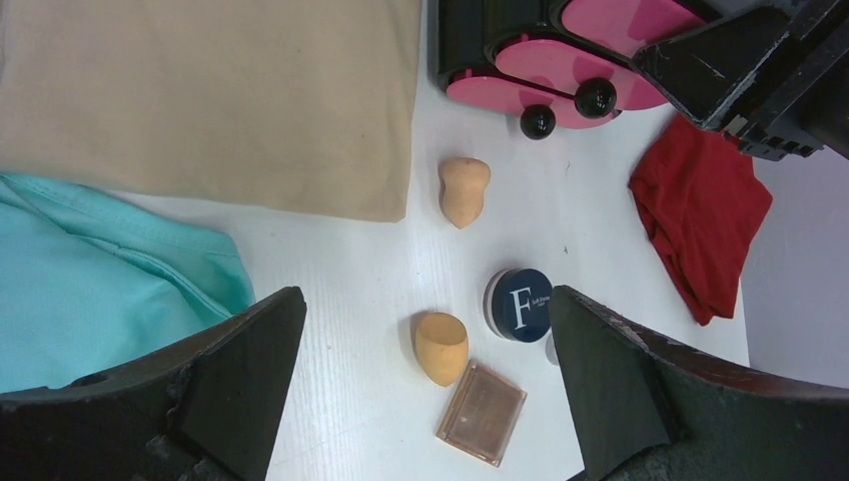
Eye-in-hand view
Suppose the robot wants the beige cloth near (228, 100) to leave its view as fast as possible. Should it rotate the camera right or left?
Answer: right
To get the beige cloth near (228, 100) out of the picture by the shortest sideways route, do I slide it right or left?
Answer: left
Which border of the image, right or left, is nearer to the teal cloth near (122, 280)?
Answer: left
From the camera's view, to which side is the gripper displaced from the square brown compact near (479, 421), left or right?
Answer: left
